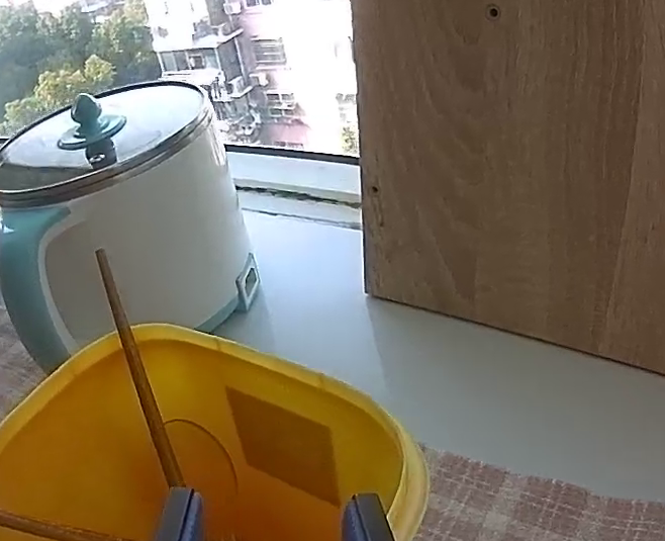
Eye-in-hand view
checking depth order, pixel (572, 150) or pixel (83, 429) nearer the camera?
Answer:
Pixel (83, 429)
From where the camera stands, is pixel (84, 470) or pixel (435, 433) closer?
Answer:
Pixel (84, 470)
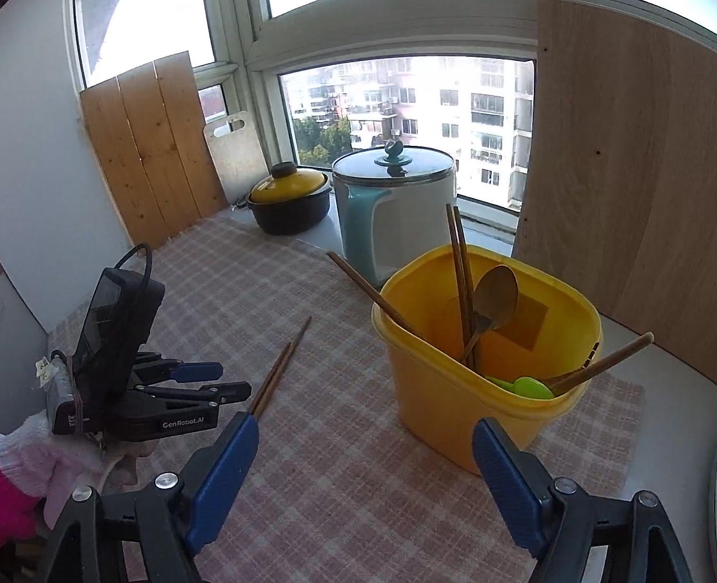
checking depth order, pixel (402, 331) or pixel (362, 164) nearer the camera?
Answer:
Pixel (402, 331)
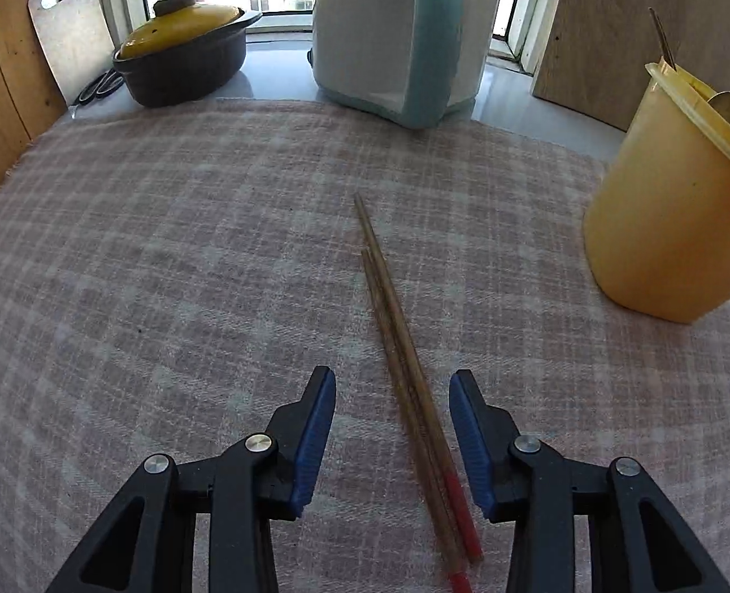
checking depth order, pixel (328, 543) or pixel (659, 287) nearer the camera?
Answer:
Pixel (328, 543)
